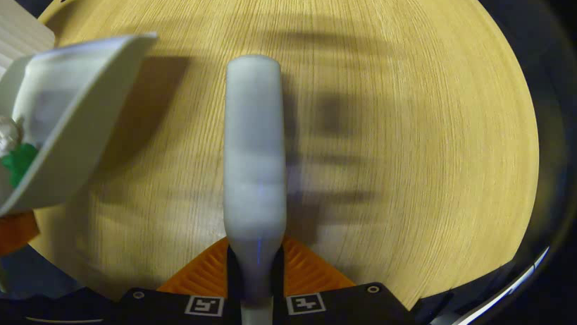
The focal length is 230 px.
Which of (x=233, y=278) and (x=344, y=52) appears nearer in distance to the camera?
(x=233, y=278)

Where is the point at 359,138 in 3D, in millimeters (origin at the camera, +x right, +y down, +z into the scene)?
(54, -19, 164)

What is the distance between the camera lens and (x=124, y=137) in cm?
15.3

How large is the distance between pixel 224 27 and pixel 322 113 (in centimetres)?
13.1

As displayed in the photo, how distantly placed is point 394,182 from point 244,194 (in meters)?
0.114

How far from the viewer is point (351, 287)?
0.082m

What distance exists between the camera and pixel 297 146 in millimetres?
161

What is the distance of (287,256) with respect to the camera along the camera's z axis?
0.391 feet

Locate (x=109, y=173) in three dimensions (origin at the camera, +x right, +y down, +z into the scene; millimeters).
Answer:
(-151, 15, 149)

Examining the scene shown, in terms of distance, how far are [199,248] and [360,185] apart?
0.425 feet

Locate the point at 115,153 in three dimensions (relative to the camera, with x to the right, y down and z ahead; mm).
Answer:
(-145, -5, 151)

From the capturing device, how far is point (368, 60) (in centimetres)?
17.2

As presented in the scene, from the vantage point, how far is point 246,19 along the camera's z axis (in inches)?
6.75

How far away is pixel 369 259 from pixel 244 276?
97 mm

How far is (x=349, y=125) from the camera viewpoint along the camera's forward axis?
16.4 cm

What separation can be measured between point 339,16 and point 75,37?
1.188 feet

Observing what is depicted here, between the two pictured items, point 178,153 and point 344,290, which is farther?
point 178,153

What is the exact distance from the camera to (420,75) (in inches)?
6.84

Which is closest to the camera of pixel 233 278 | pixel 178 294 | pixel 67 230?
pixel 178 294

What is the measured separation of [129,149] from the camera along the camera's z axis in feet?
0.500

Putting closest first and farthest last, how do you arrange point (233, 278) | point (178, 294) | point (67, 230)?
1. point (178, 294)
2. point (233, 278)
3. point (67, 230)

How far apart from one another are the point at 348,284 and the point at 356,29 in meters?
0.226

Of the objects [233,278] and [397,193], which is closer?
[233,278]
